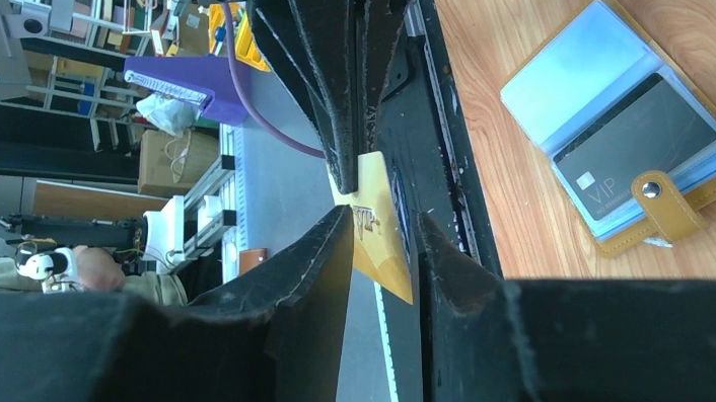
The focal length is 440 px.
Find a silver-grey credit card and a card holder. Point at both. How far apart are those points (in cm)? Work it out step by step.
Silver-grey credit card: pixel (650, 132), depth ≈ 26.0 cm
Card holder: pixel (671, 218), depth ≈ 23.9 cm
Offset in the image plane ≈ 4.9 cm
Depth offset = 26.0 − 23.9 = 2.1 cm
Straight-line distance = √(offset in the image plane² + depth offset²) = √(4.9² + 2.1²) = 5.3 cm
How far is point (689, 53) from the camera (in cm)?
26.0
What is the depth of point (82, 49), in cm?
403.8
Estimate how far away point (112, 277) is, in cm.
91.2
